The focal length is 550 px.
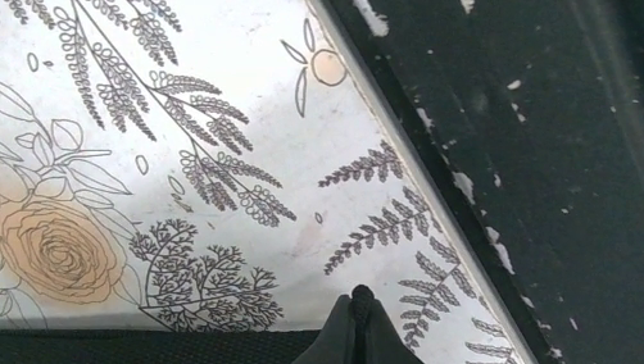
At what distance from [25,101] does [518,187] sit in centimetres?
12.8

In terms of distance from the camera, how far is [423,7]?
0.395ft

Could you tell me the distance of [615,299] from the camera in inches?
5.64

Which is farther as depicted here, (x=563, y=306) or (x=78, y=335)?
(x=78, y=335)

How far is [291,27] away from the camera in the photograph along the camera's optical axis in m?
0.13

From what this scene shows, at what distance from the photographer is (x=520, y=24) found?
0.387 feet

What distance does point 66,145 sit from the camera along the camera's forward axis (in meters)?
0.15

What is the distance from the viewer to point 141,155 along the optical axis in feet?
0.50

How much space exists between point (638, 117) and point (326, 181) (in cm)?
7.6

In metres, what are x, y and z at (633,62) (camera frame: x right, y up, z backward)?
(0.067, 0.026, -0.116)

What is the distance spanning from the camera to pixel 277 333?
0.562ft

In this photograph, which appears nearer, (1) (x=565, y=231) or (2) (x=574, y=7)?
(2) (x=574, y=7)

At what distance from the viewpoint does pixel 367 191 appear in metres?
0.14

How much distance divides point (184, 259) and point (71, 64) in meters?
0.06

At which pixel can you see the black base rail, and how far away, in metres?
(595, 180), 0.129 metres

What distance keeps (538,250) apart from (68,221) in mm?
133

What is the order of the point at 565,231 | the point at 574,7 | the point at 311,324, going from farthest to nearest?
the point at 311,324
the point at 565,231
the point at 574,7

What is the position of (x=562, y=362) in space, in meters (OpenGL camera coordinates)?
(0.073, -0.054, -0.157)
